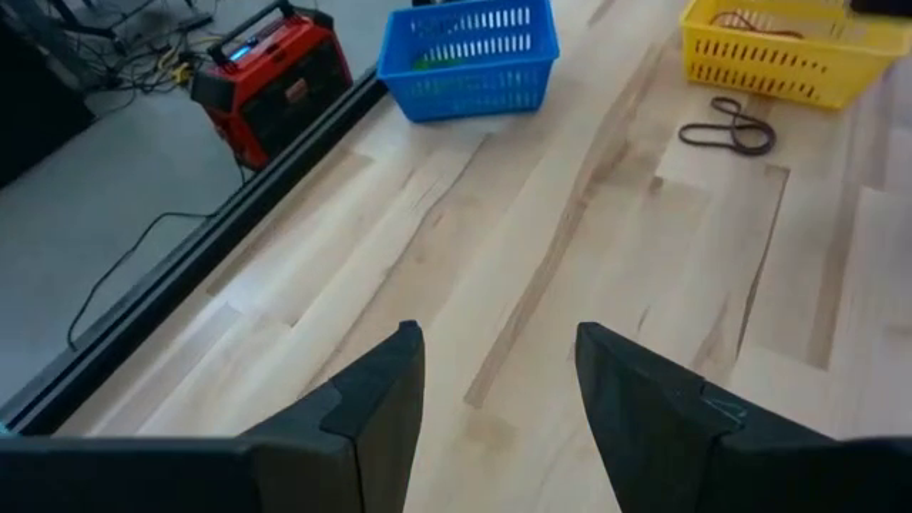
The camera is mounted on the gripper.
[request] If an object at the centre and the yellow basket near (815, 70) were listed from left to right, would the yellow basket near (815, 70) be listed after or before the centre object?
a) after b) before
[reply] a
[request] Cutting the print down the middle and keeping only the left piece, would you still have most of the yellow basket near (815, 70)?
a) no b) yes
[reply] a
